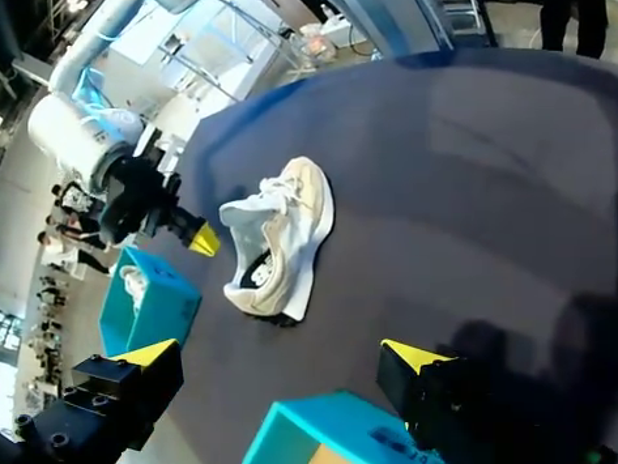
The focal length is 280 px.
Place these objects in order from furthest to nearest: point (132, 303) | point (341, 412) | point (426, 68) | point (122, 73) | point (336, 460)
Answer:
point (122, 73)
point (132, 303)
point (426, 68)
point (336, 460)
point (341, 412)

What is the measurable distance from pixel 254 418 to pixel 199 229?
329 mm

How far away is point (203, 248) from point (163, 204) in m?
0.08

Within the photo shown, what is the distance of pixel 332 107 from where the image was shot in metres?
0.57

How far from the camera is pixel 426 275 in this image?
0.33 meters

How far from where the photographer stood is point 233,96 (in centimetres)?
273.1

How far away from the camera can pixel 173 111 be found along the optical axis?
4.58 meters

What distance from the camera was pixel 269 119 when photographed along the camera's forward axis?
2.397ft

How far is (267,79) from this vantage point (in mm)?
2769

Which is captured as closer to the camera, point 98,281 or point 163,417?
point 163,417

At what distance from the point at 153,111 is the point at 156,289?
645.4 cm

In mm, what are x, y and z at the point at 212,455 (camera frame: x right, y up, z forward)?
(-181, -449, 394)

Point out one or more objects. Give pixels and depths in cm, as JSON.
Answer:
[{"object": "shoe", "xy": [281, 241], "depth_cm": 38.3}]

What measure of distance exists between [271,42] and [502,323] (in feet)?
11.49

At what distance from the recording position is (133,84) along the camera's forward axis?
429.2 cm

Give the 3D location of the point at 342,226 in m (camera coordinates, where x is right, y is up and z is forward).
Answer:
(0.054, 0.008, 0.440)

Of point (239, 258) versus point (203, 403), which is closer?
point (239, 258)

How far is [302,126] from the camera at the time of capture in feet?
2.02
